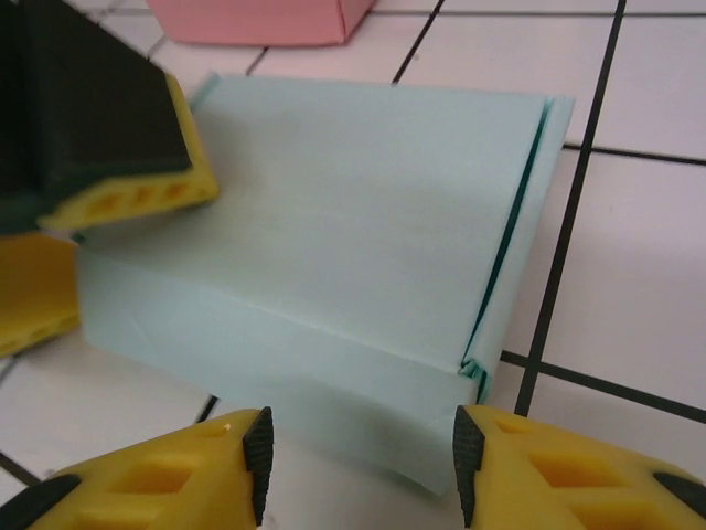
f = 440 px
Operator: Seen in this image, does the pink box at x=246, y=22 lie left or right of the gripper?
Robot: left
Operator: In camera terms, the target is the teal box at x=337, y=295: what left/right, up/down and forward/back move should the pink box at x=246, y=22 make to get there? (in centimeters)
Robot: 6.3 cm to the right / 16.3 cm down / 15.2 cm back
